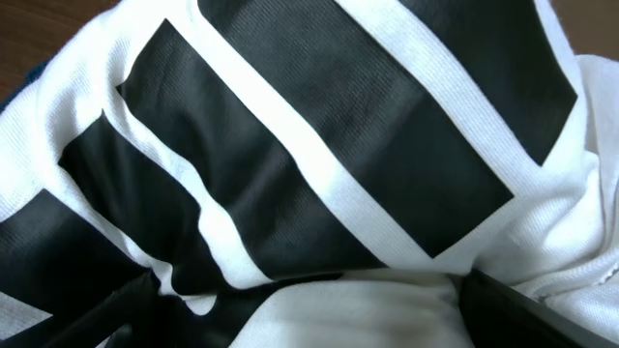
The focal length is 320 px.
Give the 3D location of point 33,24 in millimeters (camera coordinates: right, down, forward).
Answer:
(-199, -108, 223)

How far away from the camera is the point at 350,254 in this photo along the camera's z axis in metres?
0.075

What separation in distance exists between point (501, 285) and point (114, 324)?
0.098 meters

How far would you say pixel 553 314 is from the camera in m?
0.066

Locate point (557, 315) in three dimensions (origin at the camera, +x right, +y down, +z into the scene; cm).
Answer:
(5.2, 3.0, 6.6)

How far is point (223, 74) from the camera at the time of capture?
0.070 m

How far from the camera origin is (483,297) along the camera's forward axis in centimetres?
8.3

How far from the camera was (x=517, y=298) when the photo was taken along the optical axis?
0.239ft

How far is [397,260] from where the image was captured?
3.01 inches

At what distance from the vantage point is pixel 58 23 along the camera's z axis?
0.739 feet

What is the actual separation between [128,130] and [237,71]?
0.031 m

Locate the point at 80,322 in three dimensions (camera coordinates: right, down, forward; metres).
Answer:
(-0.049, 0.031, 0.066)

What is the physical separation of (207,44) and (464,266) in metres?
0.084

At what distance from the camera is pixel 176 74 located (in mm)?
70

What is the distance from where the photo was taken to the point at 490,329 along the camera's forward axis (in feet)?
0.264
